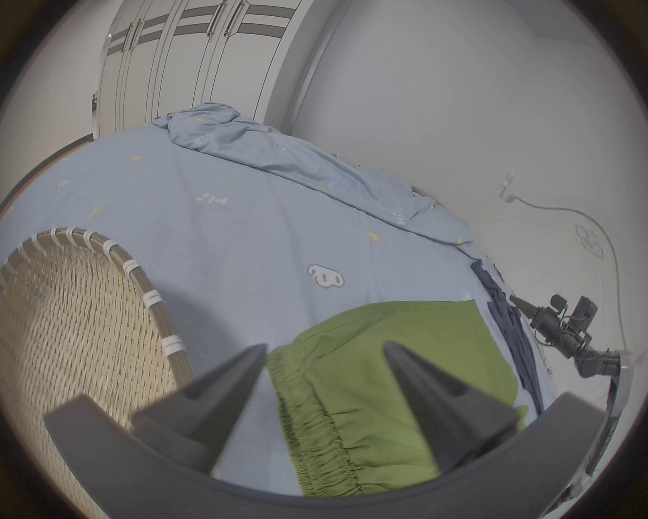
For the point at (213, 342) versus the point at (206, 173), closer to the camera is the point at (213, 342).
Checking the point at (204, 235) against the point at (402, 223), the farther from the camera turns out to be the point at (402, 223).
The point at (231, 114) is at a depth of 497 mm.
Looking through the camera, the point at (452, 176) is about 1314 mm away.
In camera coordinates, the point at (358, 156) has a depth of 1280 mm.
